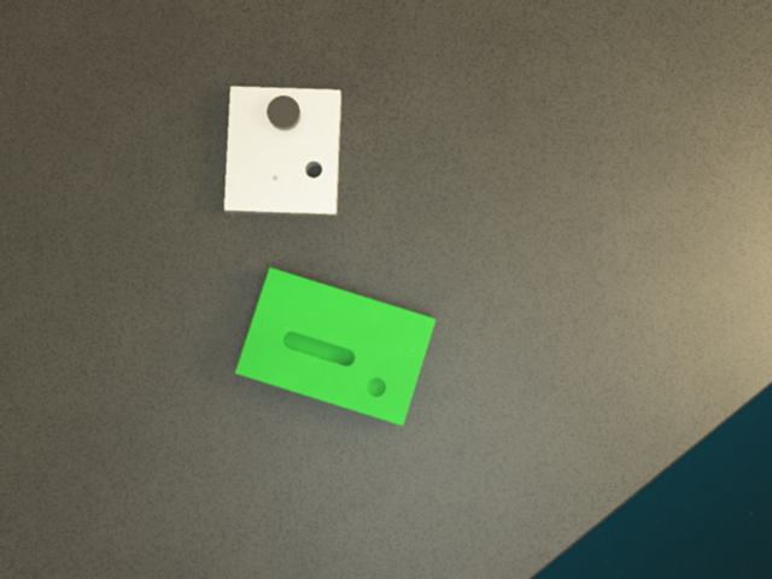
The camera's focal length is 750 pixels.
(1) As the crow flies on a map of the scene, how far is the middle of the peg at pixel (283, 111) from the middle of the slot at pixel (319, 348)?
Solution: 0.16 m
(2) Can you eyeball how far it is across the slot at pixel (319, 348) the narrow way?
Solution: 0.01 m
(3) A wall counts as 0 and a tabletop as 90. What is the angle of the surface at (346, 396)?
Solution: 90 degrees
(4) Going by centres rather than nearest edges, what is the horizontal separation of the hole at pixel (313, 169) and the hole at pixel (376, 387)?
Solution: 0.16 m
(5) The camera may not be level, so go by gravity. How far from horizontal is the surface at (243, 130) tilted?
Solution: 0 degrees
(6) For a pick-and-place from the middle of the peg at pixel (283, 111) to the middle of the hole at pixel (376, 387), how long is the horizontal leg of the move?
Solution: 0.20 m
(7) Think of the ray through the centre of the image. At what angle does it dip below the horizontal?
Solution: 86 degrees
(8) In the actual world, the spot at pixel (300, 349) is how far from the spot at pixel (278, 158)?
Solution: 0.13 m
